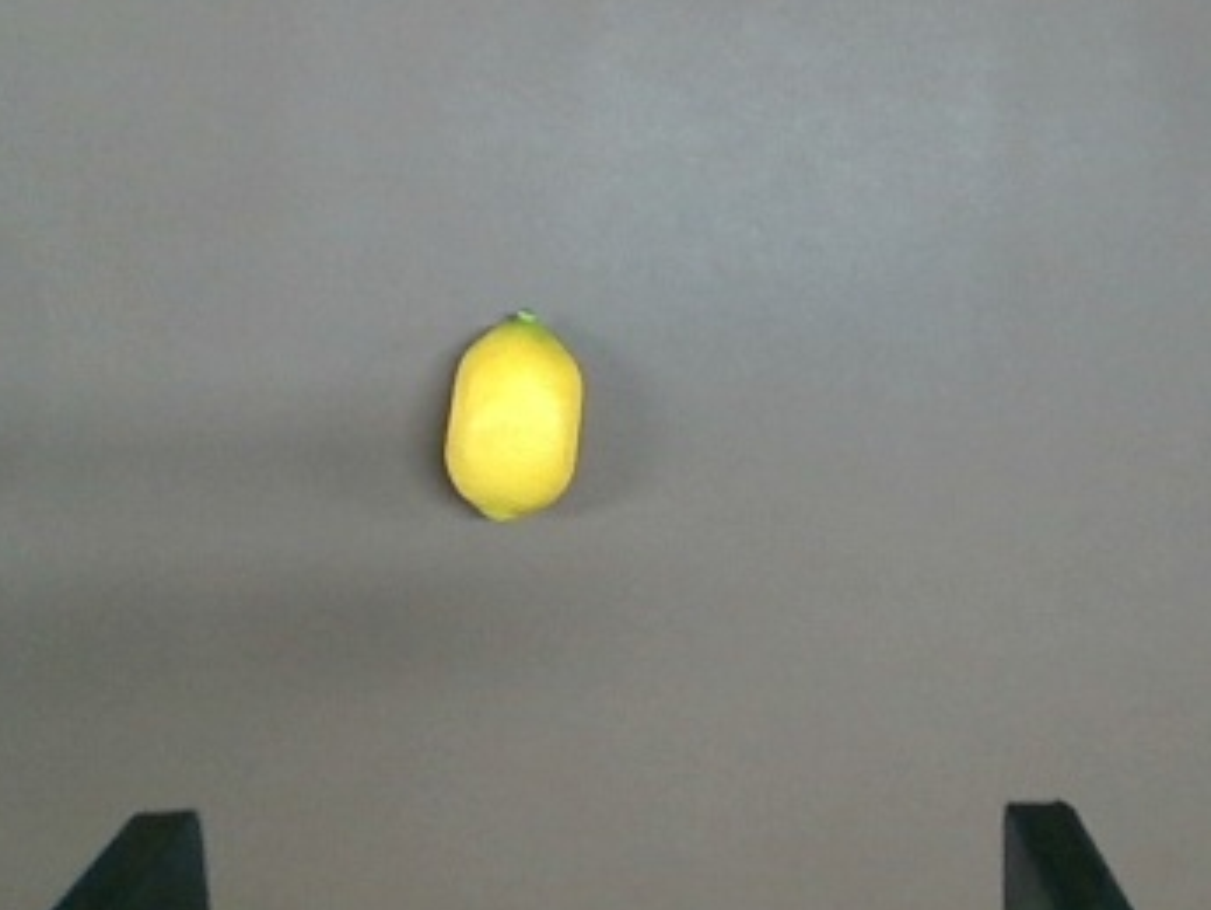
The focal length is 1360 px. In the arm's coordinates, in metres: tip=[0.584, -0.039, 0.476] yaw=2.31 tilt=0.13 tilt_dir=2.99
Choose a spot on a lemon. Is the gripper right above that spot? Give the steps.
Lemon: at (516, 411)
Where the gripper would land: (567, 435)
Error right in the image ≈ -0.022 m
Error up in the image ≈ 0.012 m
Image right, in the arm's axes = (cos(yaw), sin(yaw)) = (cos(2.31), sin(2.31)) = (-0.674, 0.739)
Image up, in the arm's axes = (-sin(yaw), cos(yaw)) = (-0.739, -0.674)
Move = error right × image right + error up × image up = -0.022 × (-0.674, 0.739) + 0.012 × (-0.739, -0.674) = (0.006, -0.024) m
Goal = tip + move = (0.584, -0.039) + (0.006, -0.024) = (0.590, -0.063) m
Distance to move = √(0.006² + (-0.024)²) = 0.025 m
Lined up (within 0.02 m)? 0.025 ≥ 0.02, so no
